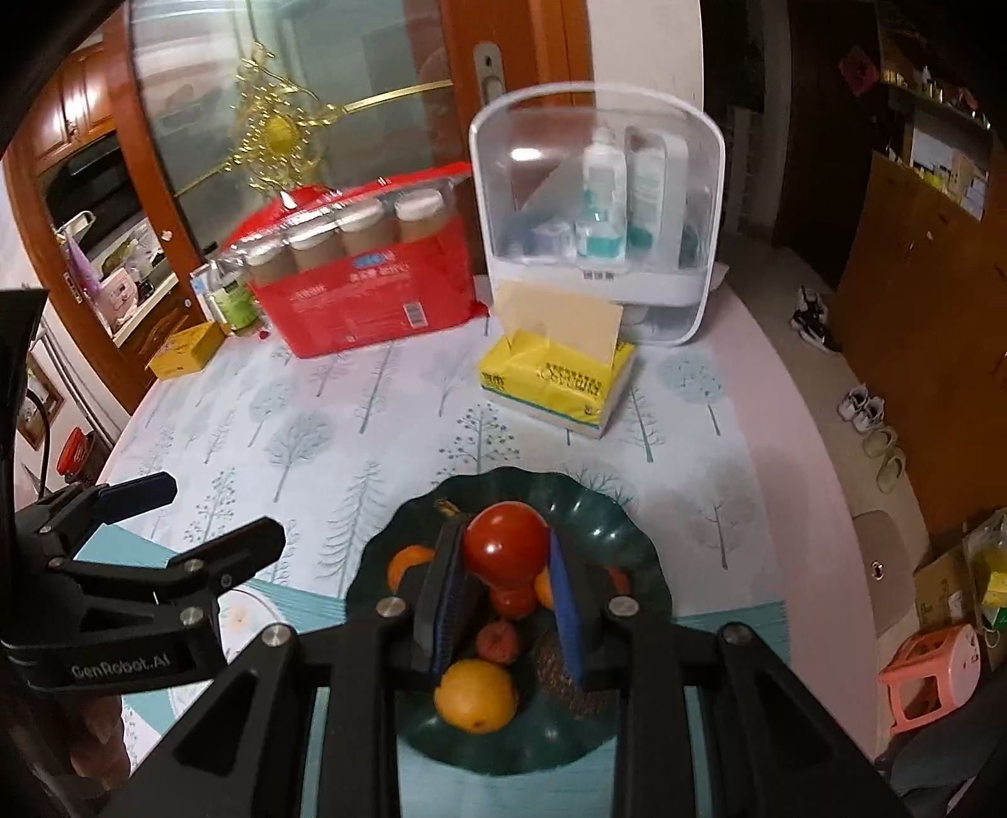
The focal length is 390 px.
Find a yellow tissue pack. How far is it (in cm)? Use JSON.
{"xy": [533, 373], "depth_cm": 34.8}
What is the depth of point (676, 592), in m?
0.26
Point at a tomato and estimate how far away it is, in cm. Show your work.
Location: (508, 535)
Edge pixels: (506, 501), (506, 588)
Apparent size = 588 - 501 = 87 px
Actual size ≈ 2.6 cm
Distance from the camera = focal length × actual size / apparent size = 390 × 2.6 / 87 = 11.7 cm
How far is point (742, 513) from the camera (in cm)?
28.8
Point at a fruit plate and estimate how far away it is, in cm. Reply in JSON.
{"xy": [543, 737], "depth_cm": 19.4}
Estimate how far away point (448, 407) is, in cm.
40.6
